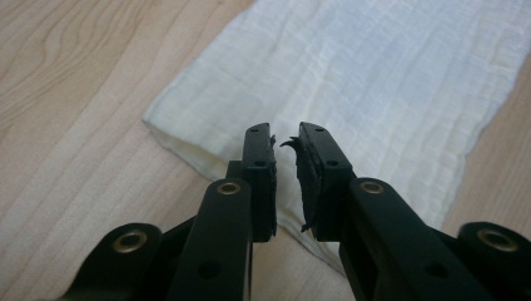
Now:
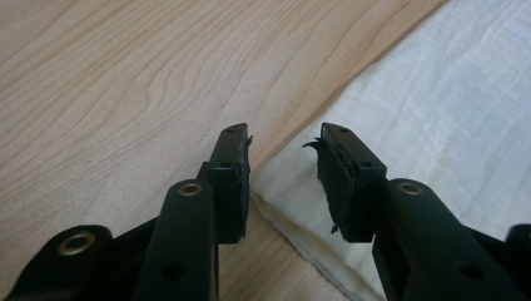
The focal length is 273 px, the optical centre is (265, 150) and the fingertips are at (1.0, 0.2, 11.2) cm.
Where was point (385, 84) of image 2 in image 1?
[263, 13]
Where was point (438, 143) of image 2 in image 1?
[322, 62]
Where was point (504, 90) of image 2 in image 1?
[382, 12]
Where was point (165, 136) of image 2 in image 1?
[66, 84]
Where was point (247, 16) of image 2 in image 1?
out of view
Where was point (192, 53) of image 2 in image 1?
[86, 8]
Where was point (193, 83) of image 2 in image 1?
[90, 35]
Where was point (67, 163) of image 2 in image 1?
out of view
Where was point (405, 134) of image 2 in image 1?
[286, 56]
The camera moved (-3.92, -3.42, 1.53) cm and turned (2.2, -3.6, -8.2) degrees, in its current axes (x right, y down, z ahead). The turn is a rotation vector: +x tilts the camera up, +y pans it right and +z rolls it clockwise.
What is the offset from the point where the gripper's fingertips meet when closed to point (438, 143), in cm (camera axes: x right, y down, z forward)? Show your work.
Same point in image 1: (322, 62)
Lens distortion: small
Without the rotation = (322, 62) rotated by (-2.2, 3.6, 8.2) degrees = (351, 82)
Disparity in x = 351 - 438 = -87 px
Pixels from centre = 351 - 265 = 86 px
Depth = (focal length * move right - pixels from centre * move ahead) / disparity = (273 * (-3.92) - 86 * 1.53) / (-87) = (-1070.16 - 131.58) / (-87) = -1201.74 / (-87) = 13.8 cm
Right of the camera ≈ 8.9 cm
Down from the camera ≈ -0.4 cm
From the fingertips = (right, down, depth) - fingertips = (8.9, -0.4, 13.8) - (1.0, 0.2, 11.2) = (7.9, -0.6, 2.6) cm
Between the fingers? no
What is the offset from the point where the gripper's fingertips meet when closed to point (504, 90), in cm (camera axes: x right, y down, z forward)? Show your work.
Same point in image 1: (382, 12)
Lens distortion: small
Without the rotation = (382, 12) rotated by (-2.2, 3.6, 8.2) degrees = (419, 40)
Disparity in x = 419 - 504 = -85 px
Pixels from centre = 419 - 265 = 154 px
Depth = (focal length * move right - pixels from centre * move ahead) / disparity = (273 * (-3.92) - 154 * 1.53) / (-85) = (-1070.16 - 235.62) / (-85) = -1305.78 / (-85) = 15.4 cm
Right of the camera = (x - centre x) * depth / focal length = (504 - 265) * 15.4 / 273 = 13.5 cm
Down from the camera = (y - centre y) * depth / focal length = (90 - 150) * 15.4 / 273 = -3.4 cm
From the fingertips = (right, down, depth) - fingertips = (13.5, -3.4, 15.4) - (1.0, 0.2, 11.2) = (12.5, -3.6, 4.2) cm
Between the fingers? no
